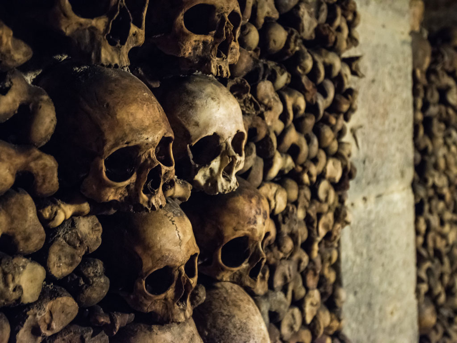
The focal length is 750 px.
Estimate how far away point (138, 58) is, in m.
0.808
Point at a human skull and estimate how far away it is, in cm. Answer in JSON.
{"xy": [111, 136], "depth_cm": 69.7}
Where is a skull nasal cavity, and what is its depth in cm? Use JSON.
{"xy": [119, 28], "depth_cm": 71.8}
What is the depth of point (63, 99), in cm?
70.1
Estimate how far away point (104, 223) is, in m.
0.773
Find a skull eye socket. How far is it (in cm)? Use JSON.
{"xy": [121, 164], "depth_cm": 74.7}
